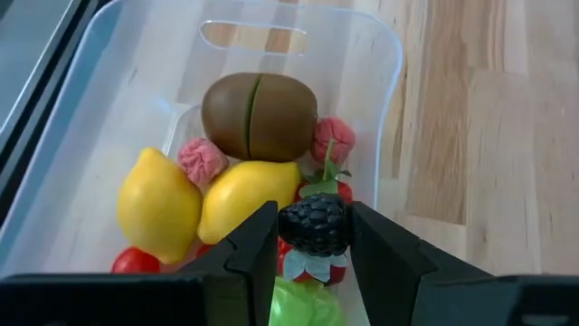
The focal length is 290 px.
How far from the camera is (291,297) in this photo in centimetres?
14.1

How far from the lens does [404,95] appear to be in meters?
0.206

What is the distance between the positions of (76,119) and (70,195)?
0.054 metres

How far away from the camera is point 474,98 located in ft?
0.671

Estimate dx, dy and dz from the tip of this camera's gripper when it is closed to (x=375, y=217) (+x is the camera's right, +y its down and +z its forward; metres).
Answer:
(0.016, -0.003, -0.020)

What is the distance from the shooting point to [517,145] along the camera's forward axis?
193mm

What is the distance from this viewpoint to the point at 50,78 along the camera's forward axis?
202 millimetres

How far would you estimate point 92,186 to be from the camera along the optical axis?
7.35 inches

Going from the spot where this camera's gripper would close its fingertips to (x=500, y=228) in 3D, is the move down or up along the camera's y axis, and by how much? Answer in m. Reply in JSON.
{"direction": "down", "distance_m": 0.019}

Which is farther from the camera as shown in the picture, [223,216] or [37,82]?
[37,82]

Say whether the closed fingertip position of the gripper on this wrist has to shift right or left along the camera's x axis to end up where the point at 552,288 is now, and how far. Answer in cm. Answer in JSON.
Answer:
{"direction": "right", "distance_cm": 2.1}

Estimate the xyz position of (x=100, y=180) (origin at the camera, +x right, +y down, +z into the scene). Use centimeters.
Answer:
(-12.4, 0.9, 18.8)

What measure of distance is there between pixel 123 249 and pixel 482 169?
23.0cm

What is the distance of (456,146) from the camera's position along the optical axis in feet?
0.634

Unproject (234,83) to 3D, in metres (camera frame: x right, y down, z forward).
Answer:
(-0.030, -0.043, 0.154)

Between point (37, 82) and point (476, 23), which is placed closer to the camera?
point (37, 82)

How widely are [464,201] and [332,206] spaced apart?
124 millimetres

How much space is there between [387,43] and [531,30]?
112 mm

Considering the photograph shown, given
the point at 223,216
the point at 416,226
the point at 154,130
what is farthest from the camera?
the point at 154,130

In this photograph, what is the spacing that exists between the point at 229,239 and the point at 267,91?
9.5 cm

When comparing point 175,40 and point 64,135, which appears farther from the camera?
point 175,40

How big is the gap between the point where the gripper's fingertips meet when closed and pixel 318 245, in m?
0.013

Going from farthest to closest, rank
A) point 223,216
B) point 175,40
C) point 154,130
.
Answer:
point 175,40 > point 154,130 > point 223,216

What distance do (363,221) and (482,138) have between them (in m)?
0.156

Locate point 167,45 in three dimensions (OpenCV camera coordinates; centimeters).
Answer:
(-9.4, -9.1, 22.0)

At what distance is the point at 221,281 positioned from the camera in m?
0.039

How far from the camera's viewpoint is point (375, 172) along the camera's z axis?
0.188m
